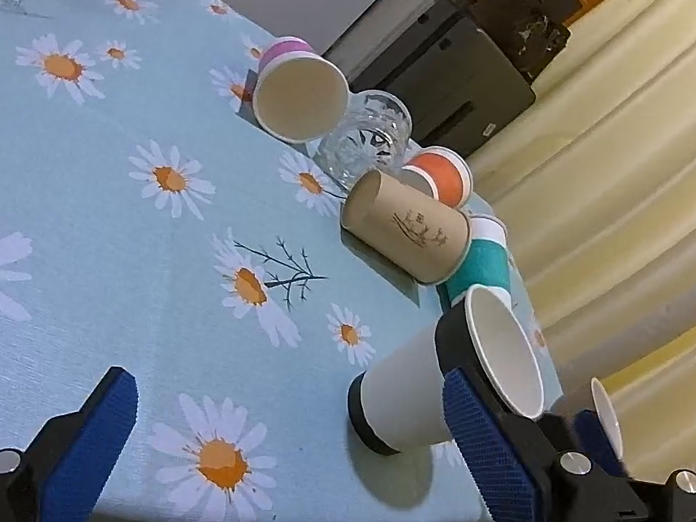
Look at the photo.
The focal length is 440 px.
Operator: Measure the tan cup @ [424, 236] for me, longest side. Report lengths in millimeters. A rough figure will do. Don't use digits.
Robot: one hundred three millimetres
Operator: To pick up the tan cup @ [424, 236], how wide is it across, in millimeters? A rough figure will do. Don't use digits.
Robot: fifty-six millimetres
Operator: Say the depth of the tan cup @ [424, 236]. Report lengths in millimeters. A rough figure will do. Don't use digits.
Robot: three hundred twenty-one millimetres
